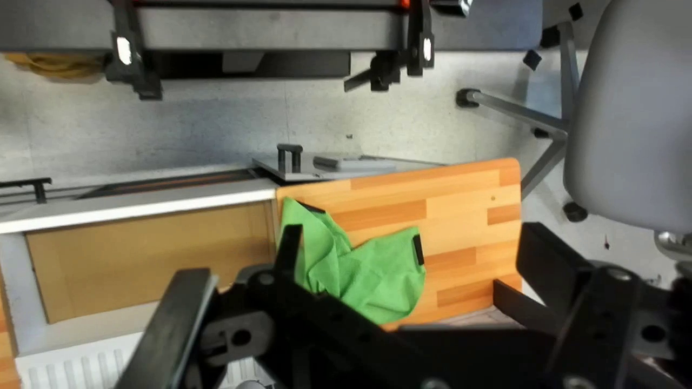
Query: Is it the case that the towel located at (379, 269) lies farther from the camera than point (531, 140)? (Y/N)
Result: N.
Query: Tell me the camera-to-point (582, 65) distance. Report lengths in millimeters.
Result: 1403 mm.
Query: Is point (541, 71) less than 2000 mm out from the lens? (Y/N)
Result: Y.
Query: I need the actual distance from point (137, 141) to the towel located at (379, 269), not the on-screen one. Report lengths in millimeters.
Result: 756 mm.
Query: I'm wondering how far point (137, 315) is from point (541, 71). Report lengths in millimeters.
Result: 1370 mm.
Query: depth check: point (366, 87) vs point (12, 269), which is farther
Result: Point (366, 87).
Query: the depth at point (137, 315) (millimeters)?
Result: 562 mm.
